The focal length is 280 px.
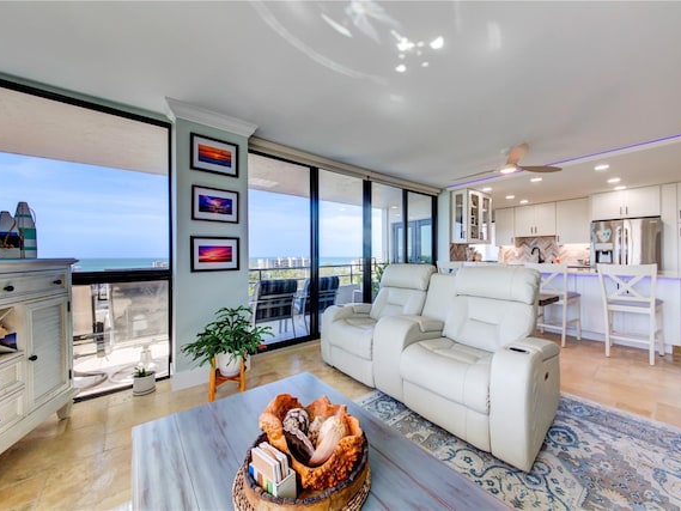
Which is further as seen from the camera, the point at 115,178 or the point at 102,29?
the point at 115,178

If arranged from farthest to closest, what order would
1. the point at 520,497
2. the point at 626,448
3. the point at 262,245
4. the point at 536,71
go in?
the point at 262,245
the point at 536,71
the point at 626,448
the point at 520,497

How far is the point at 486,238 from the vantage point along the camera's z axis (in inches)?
227

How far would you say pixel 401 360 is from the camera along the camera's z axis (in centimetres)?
193

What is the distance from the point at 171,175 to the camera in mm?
2579

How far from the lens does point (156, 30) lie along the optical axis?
162cm

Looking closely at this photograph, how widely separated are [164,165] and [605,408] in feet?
14.7

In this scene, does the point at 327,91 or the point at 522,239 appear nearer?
the point at 327,91

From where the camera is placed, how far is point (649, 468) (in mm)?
1390

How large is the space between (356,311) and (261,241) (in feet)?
4.66

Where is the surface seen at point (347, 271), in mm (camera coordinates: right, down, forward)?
(126, 239, 4284)

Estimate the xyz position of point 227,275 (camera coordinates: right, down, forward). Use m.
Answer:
(-1.07, 0.19, 2.72)

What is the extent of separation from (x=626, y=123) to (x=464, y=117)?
158cm

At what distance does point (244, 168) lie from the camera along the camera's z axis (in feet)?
9.15

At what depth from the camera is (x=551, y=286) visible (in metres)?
3.45

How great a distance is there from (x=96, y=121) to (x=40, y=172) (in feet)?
1.98

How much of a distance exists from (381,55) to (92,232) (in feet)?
8.70

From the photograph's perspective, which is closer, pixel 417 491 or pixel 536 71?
pixel 417 491

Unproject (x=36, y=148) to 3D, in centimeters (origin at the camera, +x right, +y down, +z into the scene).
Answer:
(-289, -102, 279)

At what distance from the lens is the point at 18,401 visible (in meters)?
1.55

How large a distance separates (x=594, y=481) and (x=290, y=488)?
5.19 feet

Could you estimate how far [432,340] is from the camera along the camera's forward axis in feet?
6.95

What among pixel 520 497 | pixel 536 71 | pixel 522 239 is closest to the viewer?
pixel 520 497
